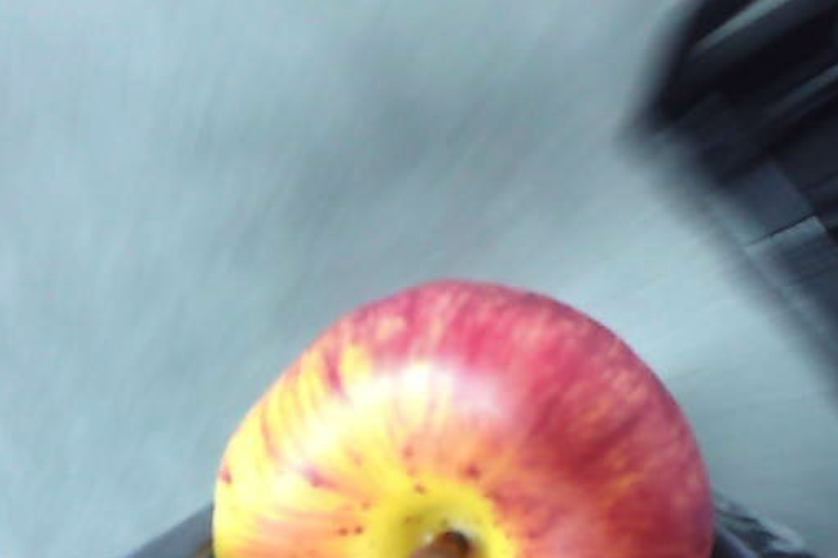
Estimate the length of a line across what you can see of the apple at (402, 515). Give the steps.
Actual span ≈ 6.3 cm
Edges: (214, 515), (712, 515)
Apparent span = 712 - 214 = 498 px
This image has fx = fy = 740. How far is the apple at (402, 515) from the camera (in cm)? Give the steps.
Depth = focal length * actual span / apparent span = 740 * 6.3 / 498 = 9.4 cm
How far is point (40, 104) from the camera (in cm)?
32.5
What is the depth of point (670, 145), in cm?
32.4
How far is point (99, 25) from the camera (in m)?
0.336
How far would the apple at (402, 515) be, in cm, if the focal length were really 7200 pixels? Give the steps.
Depth = focal length * actual span / apparent span = 7200 * 6.3 / 498 = 91.1 cm
